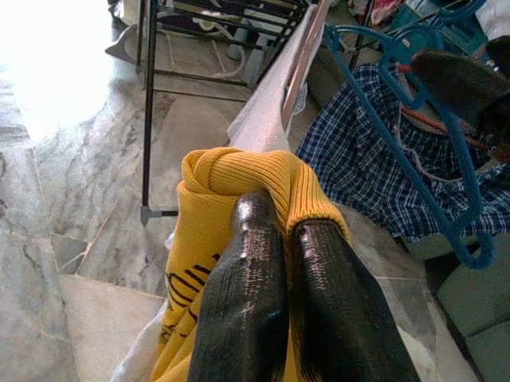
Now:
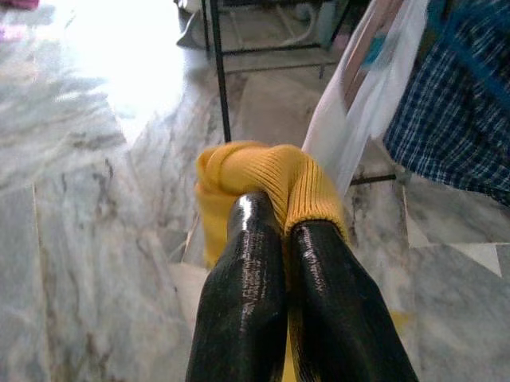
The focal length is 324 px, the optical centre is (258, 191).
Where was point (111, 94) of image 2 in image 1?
[19, 85]
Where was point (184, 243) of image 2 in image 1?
[82, 254]
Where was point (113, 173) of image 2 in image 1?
[7, 170]
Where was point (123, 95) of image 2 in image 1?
[35, 88]
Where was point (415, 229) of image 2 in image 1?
hidden
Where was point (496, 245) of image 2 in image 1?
hidden
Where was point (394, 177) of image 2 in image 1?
hidden
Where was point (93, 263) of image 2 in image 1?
out of view
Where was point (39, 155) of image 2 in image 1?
out of view
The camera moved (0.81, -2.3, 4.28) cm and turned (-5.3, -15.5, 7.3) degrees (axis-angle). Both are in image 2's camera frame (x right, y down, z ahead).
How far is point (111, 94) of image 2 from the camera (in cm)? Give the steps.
Match in image 1: (19, 85)
Lens distortion: small
Without the rotation = (19, 85) rotated by (5.3, 15.5, -7.3) degrees = (118, 92)
Shift in x = 118 - 111 = 7 px, too small to triangulate
Estimated depth: about 123.8 cm
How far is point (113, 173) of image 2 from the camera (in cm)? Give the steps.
Match in image 1: (7, 170)
Lens distortion: small
Without the rotation = (7, 170) rotated by (5.3, 15.5, -7.3) degrees = (122, 167)
Shift in x = 122 - 113 = 9 px, too small to triangulate
Estimated depth: about 102.0 cm
